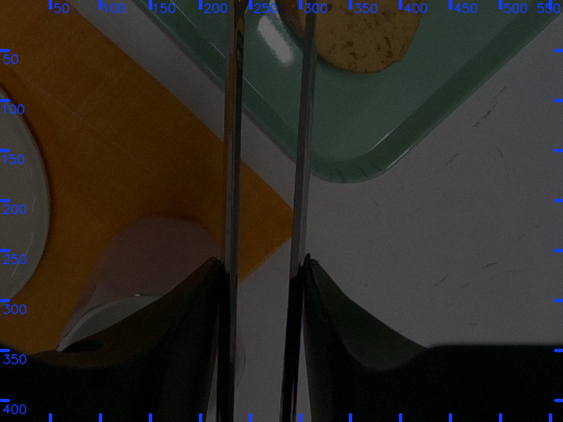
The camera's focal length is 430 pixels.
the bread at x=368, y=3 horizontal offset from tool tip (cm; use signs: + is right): +5
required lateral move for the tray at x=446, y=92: right
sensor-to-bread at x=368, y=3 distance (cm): 23
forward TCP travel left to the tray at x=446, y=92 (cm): 16
